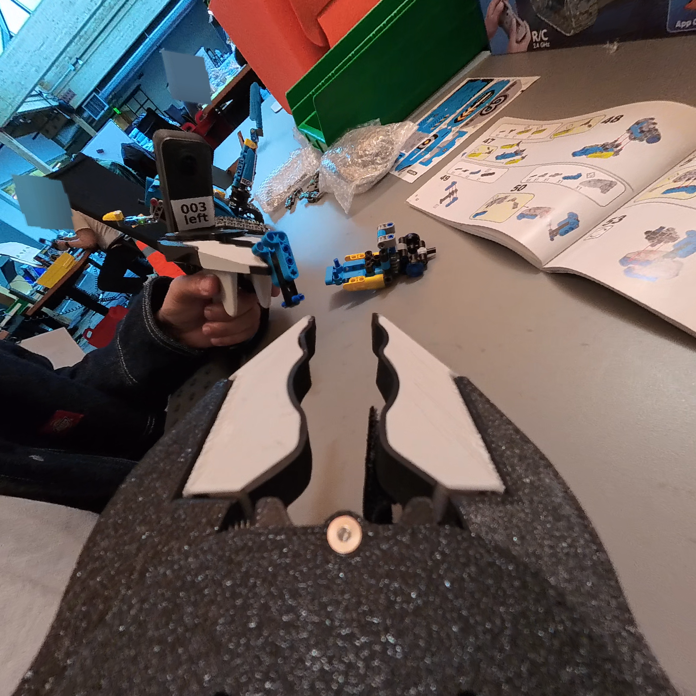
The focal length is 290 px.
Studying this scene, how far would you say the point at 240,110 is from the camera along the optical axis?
2494 mm

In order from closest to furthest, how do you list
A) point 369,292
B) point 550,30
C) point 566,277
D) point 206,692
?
1. point 206,692
2. point 566,277
3. point 369,292
4. point 550,30

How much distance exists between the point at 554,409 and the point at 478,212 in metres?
0.171

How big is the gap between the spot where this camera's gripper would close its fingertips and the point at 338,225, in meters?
0.280

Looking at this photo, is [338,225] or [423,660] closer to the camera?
[423,660]

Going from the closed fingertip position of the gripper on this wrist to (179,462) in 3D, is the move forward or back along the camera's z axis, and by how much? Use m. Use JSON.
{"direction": "back", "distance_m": 0.084}

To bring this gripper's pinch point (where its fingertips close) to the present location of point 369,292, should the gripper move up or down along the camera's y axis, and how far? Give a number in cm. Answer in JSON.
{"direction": "up", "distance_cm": 3.9}

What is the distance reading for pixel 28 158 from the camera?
15.286ft

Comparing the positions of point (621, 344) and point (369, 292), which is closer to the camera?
point (621, 344)

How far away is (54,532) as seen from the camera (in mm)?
258

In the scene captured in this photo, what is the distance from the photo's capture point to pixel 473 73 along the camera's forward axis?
403 millimetres

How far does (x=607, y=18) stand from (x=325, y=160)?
307 mm

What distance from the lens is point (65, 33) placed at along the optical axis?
4.214 meters

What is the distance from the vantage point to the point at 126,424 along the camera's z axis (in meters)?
0.329

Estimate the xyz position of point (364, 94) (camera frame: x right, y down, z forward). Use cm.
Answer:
(2.3, -35.3, 40.6)

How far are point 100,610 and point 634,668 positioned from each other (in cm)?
7.9

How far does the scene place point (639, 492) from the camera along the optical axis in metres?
0.123

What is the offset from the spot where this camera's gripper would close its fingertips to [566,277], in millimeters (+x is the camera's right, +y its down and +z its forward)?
(142, -31, 36)

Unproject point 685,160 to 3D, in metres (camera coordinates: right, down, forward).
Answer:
(0.209, -0.116, 0.181)

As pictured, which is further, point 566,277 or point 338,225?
point 338,225

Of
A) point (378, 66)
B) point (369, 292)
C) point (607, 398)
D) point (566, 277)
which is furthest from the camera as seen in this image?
point (378, 66)

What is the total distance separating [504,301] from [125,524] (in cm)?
22.1

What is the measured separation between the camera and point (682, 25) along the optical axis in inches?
9.19

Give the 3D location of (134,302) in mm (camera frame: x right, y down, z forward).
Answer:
(-236, -50, 322)

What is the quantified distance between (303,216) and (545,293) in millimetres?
383

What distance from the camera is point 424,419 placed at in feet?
0.259

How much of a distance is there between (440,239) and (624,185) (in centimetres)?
12.4
